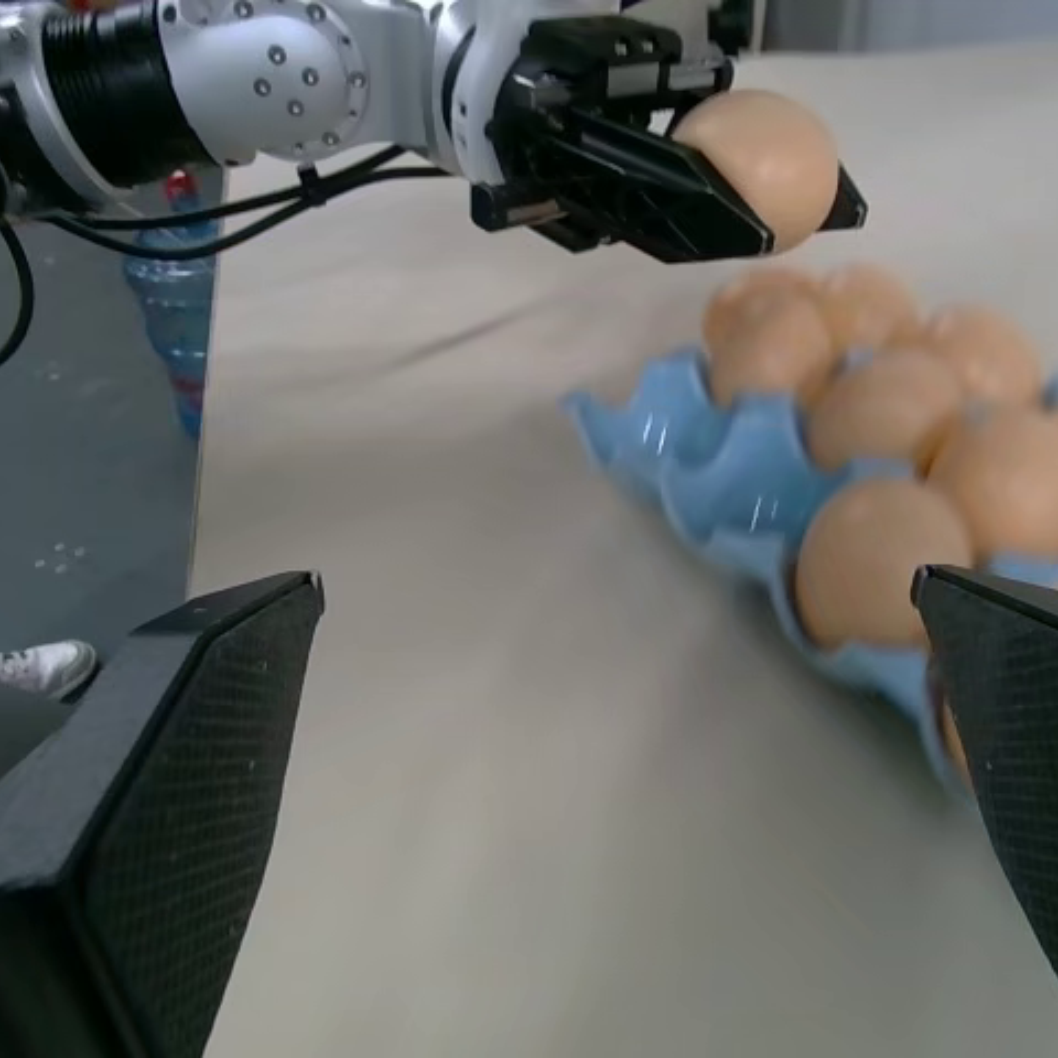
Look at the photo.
> How much distance separates the camera from the carton?
~11.2 inches
> How much distance separates the camera from the held egg?
~8.8 inches
> The held egg — how wide is it in reality?
~1.7 inches
> Based on this photo, what's the distance between the held egg and the carton?
~3.6 inches
